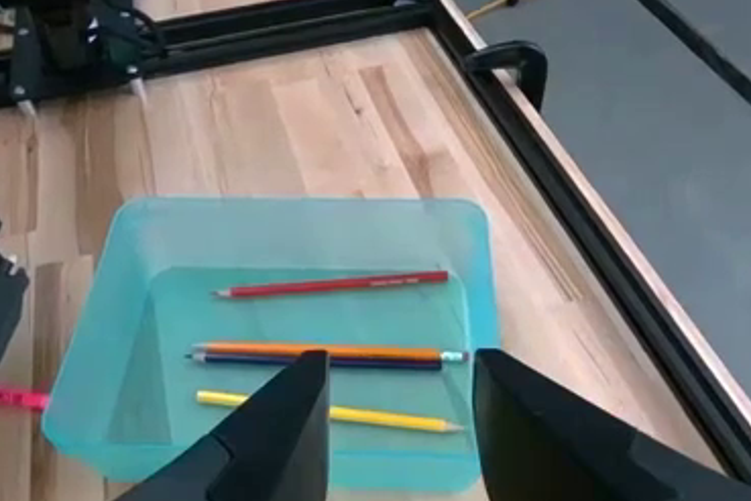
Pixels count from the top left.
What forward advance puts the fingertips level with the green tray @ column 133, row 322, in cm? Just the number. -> 32.9
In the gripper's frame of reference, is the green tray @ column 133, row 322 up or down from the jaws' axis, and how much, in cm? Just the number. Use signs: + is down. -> 14.8
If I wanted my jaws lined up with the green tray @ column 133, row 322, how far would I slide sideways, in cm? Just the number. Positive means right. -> -16.4
